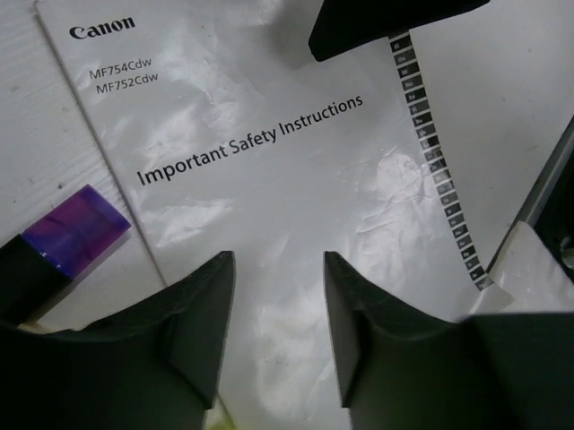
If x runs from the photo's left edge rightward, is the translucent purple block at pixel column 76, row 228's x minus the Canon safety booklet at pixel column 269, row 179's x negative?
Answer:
yes
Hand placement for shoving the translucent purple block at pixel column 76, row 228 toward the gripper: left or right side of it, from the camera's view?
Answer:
left
